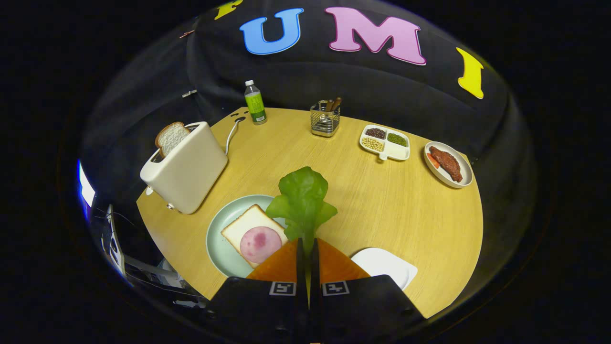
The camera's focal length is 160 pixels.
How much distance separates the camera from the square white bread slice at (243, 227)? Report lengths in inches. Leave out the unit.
10.0
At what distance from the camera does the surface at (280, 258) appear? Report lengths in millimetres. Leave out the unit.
104
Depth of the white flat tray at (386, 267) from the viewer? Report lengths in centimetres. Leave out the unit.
20.4
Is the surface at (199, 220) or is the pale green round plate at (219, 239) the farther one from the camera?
surface at (199, 220)
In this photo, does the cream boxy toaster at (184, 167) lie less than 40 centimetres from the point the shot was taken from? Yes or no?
yes
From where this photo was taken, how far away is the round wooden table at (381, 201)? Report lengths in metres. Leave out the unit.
0.313
